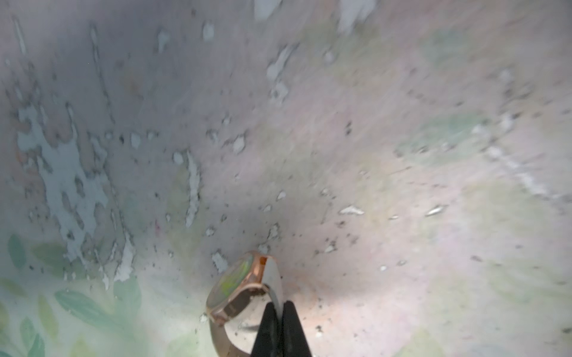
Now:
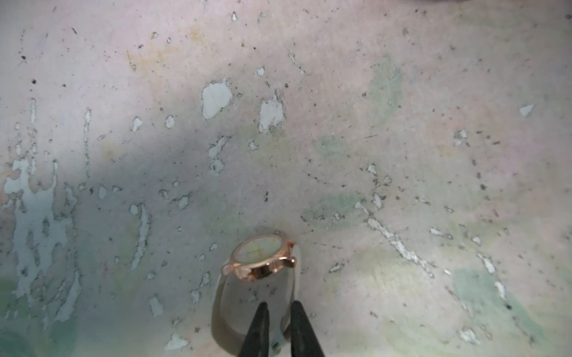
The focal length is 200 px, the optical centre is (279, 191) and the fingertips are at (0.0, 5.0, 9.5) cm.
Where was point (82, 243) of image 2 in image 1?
[126, 202]
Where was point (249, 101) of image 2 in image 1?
out of view
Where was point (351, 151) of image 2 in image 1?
[478, 50]
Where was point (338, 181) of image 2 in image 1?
[453, 97]
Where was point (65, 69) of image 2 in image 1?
out of view
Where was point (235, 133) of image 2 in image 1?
[304, 39]
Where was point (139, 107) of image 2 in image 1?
[162, 13]
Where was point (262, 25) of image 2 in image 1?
out of view
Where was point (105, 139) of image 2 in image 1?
[124, 67]
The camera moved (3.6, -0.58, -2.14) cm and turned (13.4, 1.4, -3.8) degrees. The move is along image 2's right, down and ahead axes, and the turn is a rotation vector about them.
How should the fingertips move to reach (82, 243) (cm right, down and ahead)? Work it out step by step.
Match in image 1: (126, 202)
Lens distortion: small
With the camera's turn undone = (126, 202) rotated by (-13.4, -1.4, 3.8) degrees = (110, 240)
Shift in x = 110 - 82 = 28 px
Pixels from centre = 110 - 279 = -169 px
Depth = (focal length * move right - pixels from centre * move ahead) / shift = (200 * 3.6 - (-169) * (-2.14)) / 28 = (720 - 361.66) / 28 = 358.34 / 28 = 12.8 cm
Right of the camera: about -12.6 cm
Down from the camera: about 3.1 cm
Offset = (right, down, depth) - fingertips = (-12.6, 3.1, 12.8) - (0.0, 5.0, 9.5) = (-12.6, -1.9, 3.3) cm
Would the fingertips close on that exact spot? no
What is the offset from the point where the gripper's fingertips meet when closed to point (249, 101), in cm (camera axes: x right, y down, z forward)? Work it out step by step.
Match in image 1: out of view, so can't triangulate
Depth by eye: about 11.4 cm
Right of the camera: about -1.7 cm
Down from the camera: about -4.8 cm
Offset = (right, down, depth) - fingertips = (-1.7, -4.8, 11.4) - (0.0, 5.0, 9.5) = (-1.7, -9.8, 1.9) cm
Would the fingertips close on that exact spot? no
